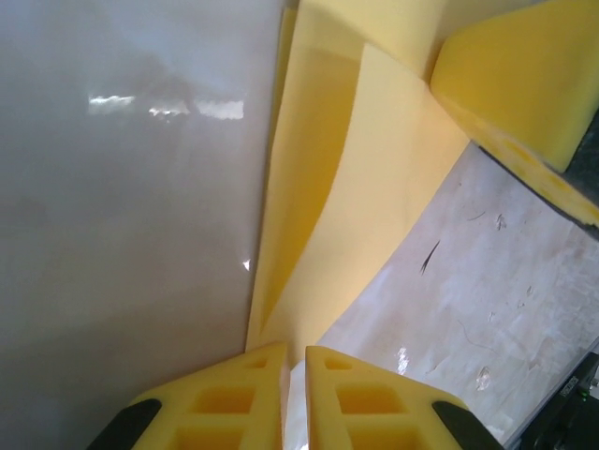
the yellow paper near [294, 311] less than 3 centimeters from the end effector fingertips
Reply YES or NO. YES
